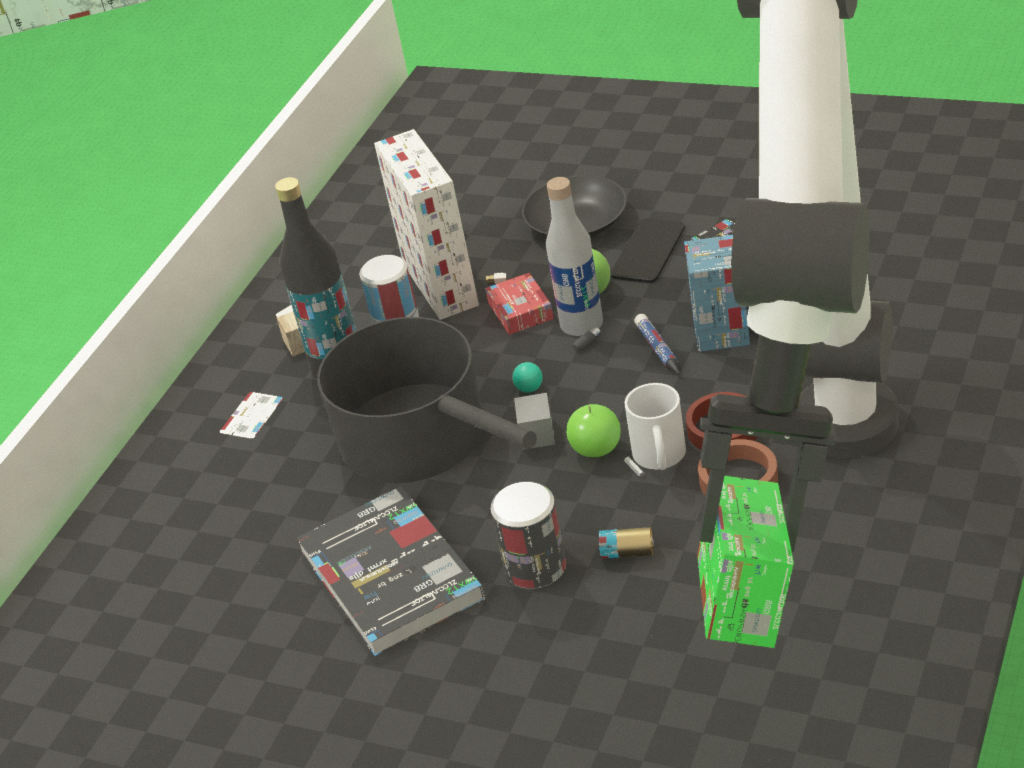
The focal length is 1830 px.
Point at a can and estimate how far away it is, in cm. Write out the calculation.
Position in the image: (528, 535)
Edges: (518, 483), (539, 587)
Apparent size = sqrt((539 - 518)**2 + (587 - 483)**2) = 106 px
Real size ~ 12.6 cm
Distance = focal length * real size / apparent size = 1830 * 12.6 / 106 = 217.5 cm
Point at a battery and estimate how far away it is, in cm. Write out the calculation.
Position in the image: (626, 542)
Edges: (599, 544), (652, 541)
Apparent size = sqrt((652 - 599)**2 + (544 - 541)**2) = 53 px
Real size ~ 6.2 cm
Distance = focal length * real size / apparent size = 1830 * 6.2 / 53 = 214.1 cm
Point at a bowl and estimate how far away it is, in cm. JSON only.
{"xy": [589, 203], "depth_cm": 274.3}
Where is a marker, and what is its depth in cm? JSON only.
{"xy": [657, 342], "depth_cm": 244.5}
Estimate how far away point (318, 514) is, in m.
2.31
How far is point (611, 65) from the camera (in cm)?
440.3
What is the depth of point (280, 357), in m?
2.58
